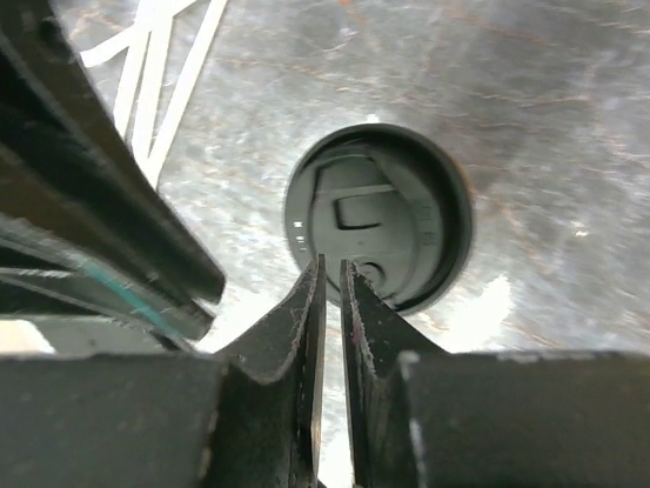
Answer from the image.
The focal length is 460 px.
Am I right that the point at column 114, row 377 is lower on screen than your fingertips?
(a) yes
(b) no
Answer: (a)
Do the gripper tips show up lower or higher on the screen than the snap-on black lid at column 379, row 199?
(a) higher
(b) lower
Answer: (b)
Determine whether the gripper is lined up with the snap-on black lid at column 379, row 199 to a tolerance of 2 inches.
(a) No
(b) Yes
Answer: (b)
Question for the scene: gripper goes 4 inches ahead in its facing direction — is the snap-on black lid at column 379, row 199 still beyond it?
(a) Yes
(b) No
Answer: (b)
